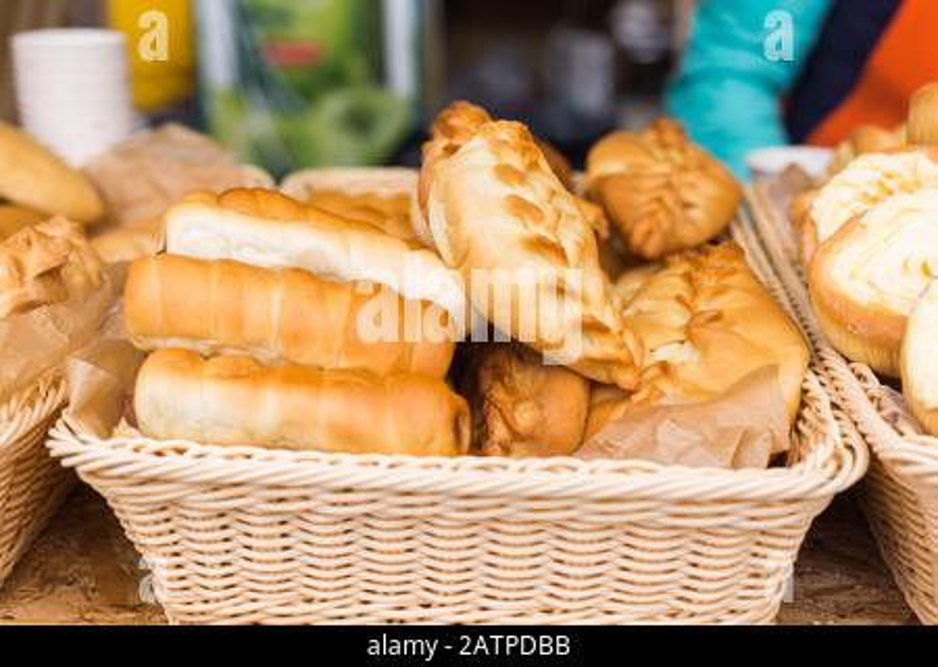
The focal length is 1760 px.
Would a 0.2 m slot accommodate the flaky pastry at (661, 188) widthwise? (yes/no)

Yes.

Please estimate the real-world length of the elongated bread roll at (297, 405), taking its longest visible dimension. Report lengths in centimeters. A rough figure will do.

That's around 15 cm.

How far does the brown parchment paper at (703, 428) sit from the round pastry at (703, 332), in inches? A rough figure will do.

About 3 in apart.

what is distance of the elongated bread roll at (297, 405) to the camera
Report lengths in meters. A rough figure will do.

The depth is 0.80 m.

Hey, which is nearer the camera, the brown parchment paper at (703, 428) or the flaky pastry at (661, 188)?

The nearer one is the brown parchment paper.

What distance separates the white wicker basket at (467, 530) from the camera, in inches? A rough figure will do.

Approximately 31 in.

